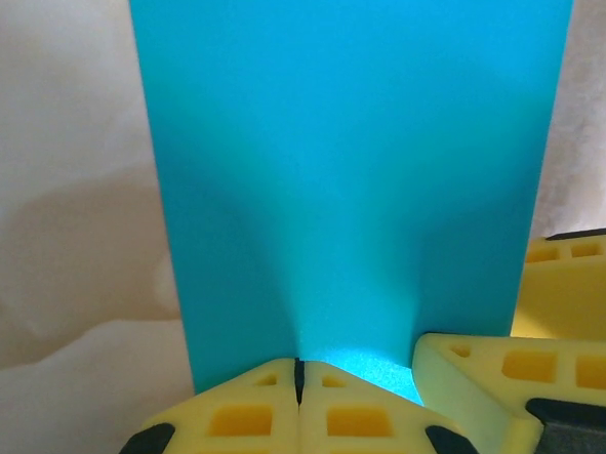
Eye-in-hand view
Out of the surface at 521,292 and the surface at 70,452, which one is the farther away? Return JSON.
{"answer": "surface at 521,292"}

Tell me the distance from the viewpoint to the surface at 558,101. (Unit: millimetres) No need to be exact. Return JSON.
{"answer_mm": 134}

Determine the distance from the surface at 521,292 to the surface at 167,34. (Unit: millimetres) No need to be exact. Return JSON.
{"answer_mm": 119}

What's the depth of the surface at 475,374 in this frame? (Unit: millimetres) No need to be exact. Return JSON.
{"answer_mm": 83}

What depth does the camera see the surface at 351,308 at? (Unit: millimetres) No need to be exact. Return JSON.
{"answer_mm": 95}

If you stretched a string from the surface at 351,308 straight to the surface at 366,289, how long would it be? (Unit: millimetres) No need to be exact. Return JSON.
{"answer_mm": 6}

Distance of the surface at 167,34 from the lens? (Unit: millimetres) No need to be exact. Return JSON.
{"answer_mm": 58}

